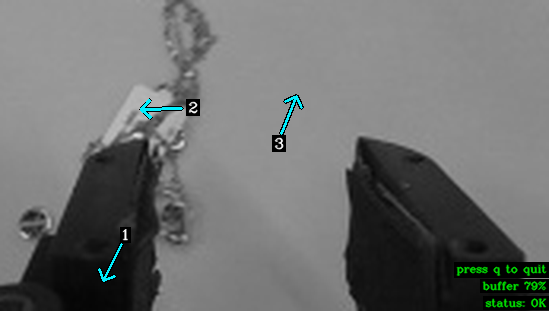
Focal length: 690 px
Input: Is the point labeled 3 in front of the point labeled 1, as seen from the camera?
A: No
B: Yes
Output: A
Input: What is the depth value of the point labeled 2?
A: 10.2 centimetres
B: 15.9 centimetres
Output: B
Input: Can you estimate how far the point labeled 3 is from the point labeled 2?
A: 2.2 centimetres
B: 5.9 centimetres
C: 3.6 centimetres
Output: C
